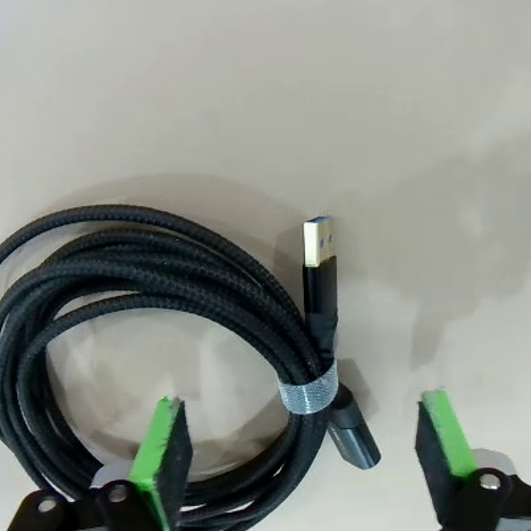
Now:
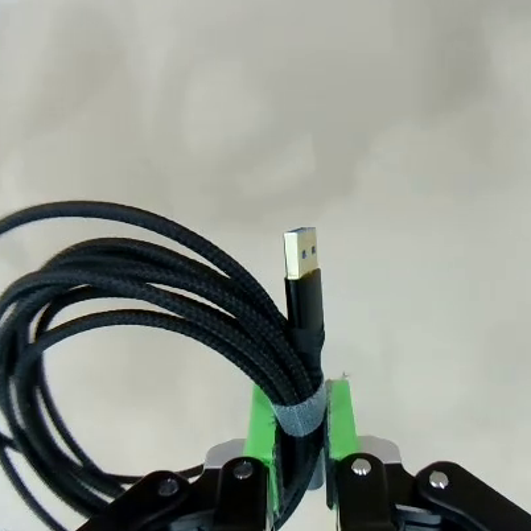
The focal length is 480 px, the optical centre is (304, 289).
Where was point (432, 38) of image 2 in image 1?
[527, 143]
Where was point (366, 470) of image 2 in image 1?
on the gripper
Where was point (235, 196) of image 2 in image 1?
[132, 381]
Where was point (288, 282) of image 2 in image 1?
moved
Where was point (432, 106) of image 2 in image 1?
[495, 261]
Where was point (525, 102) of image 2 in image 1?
out of view
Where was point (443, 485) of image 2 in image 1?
on the gripper
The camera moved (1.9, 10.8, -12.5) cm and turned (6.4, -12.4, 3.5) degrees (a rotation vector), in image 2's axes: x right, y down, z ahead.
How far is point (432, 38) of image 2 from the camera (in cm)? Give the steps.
Match in image 1: (527, 143)
Lens distortion: too large to triangulate
Depth by eye ~ 24.4 cm
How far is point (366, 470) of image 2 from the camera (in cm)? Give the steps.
Match in image 1: it moves with the camera, so can't triangulate
Depth by eye ~ 10.4 cm
